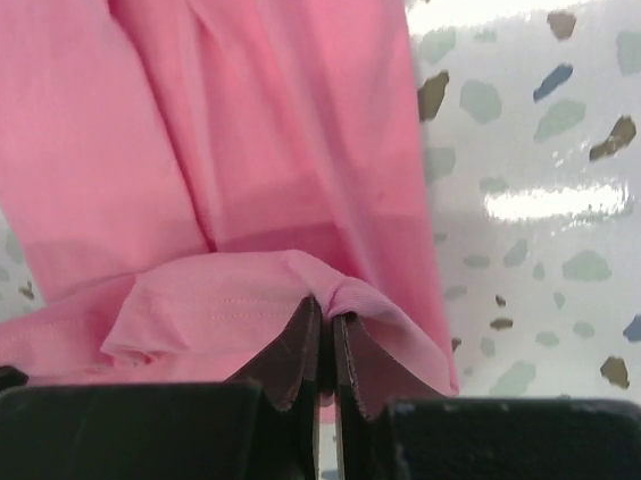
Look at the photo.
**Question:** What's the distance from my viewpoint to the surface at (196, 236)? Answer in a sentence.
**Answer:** I'd say 22.2 cm.

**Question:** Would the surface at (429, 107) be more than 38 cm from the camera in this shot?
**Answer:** No

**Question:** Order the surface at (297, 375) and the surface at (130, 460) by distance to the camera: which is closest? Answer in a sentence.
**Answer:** I'd say the surface at (130, 460).

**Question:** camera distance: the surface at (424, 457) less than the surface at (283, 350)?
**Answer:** Yes

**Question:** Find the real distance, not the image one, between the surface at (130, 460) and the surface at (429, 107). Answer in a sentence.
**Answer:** It comes to 17.8 cm.

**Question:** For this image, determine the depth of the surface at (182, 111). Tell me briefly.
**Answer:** Approximately 20.3 cm.

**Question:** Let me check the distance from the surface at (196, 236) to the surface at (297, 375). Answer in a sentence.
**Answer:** It's about 15.1 cm.

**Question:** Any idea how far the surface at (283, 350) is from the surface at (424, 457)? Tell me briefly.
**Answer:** Best guess: 7.0 cm.

